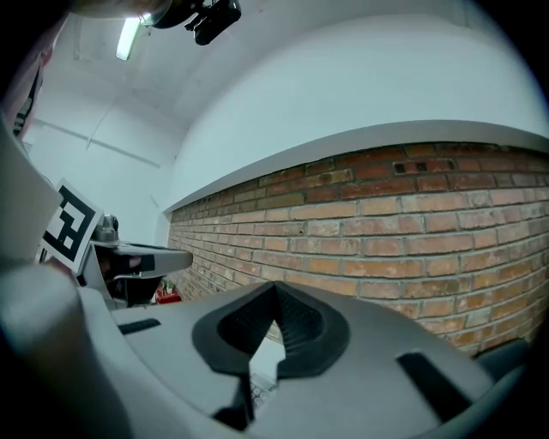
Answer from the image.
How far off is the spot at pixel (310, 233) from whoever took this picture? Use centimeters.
approx. 41.9 centimeters
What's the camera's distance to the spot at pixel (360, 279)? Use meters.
approx. 0.301 meters
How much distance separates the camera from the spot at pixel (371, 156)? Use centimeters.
approx. 34.0 centimeters
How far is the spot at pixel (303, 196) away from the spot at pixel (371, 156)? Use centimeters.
approx. 27.0 centimeters
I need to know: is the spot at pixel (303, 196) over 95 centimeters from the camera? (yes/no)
no
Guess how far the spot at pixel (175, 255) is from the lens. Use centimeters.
approx. 12.1 centimeters
